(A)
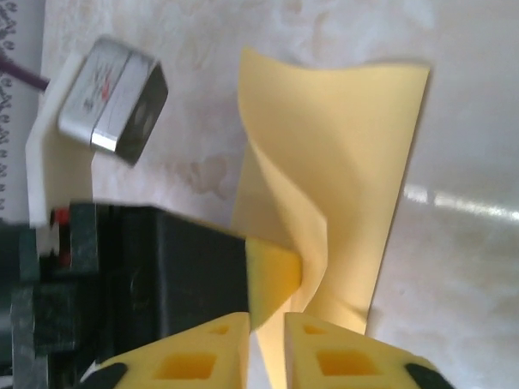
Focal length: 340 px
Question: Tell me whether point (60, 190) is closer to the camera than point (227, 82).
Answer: yep

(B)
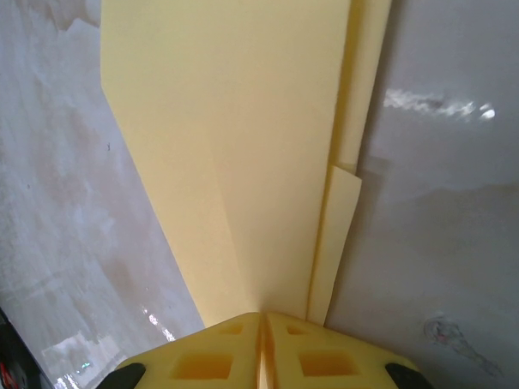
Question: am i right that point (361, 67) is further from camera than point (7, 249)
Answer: nope

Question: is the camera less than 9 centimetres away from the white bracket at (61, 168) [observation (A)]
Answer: nope

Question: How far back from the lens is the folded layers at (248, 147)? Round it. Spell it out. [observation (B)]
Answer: eight centimetres

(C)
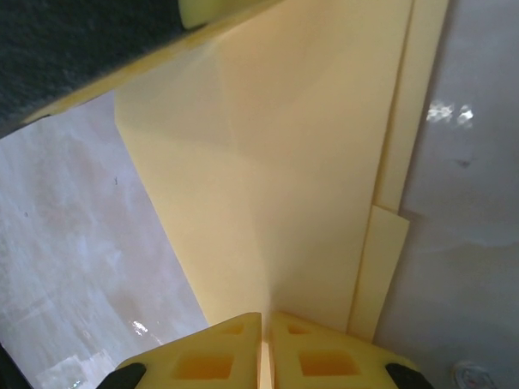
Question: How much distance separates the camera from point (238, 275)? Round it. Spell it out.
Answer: ten centimetres

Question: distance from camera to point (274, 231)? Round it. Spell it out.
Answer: nine centimetres

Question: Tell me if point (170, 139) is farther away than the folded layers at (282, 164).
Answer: yep

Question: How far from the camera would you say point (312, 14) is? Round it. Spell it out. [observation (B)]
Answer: seven centimetres

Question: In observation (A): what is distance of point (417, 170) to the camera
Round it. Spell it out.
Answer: thirteen centimetres

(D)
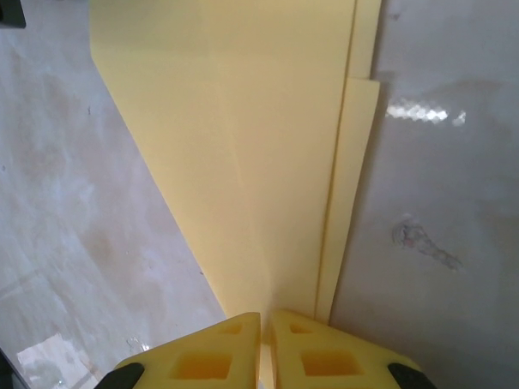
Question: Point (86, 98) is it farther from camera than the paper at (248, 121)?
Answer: yep

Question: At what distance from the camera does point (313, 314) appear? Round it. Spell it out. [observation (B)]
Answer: eight centimetres

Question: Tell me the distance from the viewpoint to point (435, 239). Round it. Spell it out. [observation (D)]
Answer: six centimetres

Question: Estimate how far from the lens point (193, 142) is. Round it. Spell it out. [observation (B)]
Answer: ten centimetres

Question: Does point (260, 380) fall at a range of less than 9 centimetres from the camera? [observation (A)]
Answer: nope

